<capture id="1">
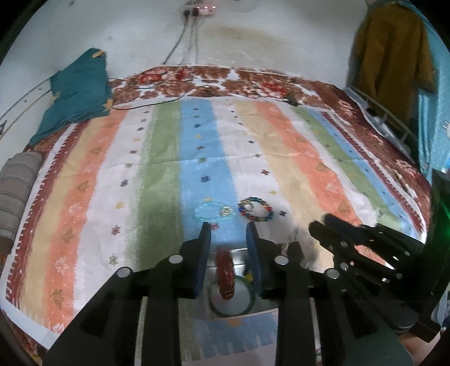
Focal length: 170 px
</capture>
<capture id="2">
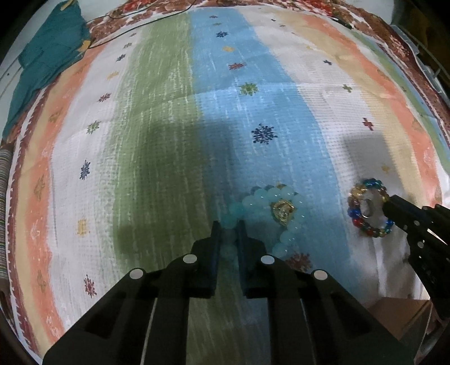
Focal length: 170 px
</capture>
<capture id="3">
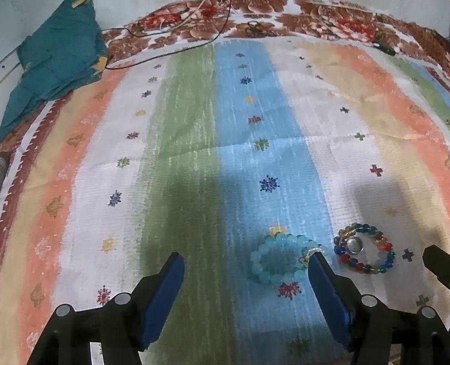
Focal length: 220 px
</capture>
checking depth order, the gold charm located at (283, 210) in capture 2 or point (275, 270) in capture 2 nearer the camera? point (275, 270) in capture 2
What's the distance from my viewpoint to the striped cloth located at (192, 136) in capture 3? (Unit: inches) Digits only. 12.1
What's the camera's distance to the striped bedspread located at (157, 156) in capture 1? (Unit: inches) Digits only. 16.2
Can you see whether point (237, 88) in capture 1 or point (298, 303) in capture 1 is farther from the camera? point (237, 88) in capture 1
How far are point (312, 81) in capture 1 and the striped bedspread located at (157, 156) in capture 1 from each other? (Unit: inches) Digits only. 45.1
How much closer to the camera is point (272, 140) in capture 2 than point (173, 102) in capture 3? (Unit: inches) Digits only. 8.4
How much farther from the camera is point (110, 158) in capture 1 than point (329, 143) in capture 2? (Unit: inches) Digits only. 9.4
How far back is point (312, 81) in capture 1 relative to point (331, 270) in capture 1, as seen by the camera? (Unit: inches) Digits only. 34.5
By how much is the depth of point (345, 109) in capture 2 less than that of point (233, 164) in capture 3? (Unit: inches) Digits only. 4.4
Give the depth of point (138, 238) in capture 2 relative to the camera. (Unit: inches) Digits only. 4.7
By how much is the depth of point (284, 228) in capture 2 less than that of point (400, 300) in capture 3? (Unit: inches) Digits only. 0.9
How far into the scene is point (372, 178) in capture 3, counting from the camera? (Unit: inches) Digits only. 9.2
